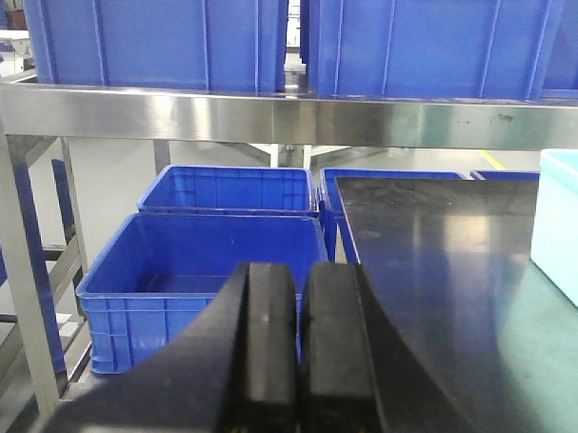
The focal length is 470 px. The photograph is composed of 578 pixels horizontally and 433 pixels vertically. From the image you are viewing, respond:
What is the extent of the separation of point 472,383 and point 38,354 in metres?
0.676

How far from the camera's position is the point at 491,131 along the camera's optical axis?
607 millimetres

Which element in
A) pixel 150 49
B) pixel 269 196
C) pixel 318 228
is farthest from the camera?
pixel 269 196

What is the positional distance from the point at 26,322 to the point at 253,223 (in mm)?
494

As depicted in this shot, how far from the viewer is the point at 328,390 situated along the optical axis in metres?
0.076

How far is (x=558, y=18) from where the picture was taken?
0.621 metres

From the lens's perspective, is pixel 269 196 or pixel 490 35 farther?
pixel 269 196

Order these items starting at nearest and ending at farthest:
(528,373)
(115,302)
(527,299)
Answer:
(528,373) < (527,299) < (115,302)

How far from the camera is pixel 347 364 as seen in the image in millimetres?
82

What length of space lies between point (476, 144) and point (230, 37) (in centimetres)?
34.8

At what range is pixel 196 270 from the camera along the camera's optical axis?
1.100 meters

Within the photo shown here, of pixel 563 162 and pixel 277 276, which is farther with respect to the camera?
pixel 563 162

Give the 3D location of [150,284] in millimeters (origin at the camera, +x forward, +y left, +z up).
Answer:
(1064, 311, -152)

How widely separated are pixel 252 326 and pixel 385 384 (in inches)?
1.21

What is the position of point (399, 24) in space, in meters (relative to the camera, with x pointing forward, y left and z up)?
(0.614, -0.146, 0.255)

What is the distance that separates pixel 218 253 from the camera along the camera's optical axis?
3.573 ft

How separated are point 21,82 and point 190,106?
0.233m

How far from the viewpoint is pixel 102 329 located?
31.53 inches

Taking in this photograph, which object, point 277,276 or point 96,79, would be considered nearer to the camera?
point 277,276

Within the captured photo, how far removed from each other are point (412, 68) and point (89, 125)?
435 mm

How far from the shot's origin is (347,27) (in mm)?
612

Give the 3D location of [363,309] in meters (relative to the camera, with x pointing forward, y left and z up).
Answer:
(0.096, -0.015, -0.019)

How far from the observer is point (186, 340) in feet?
0.272
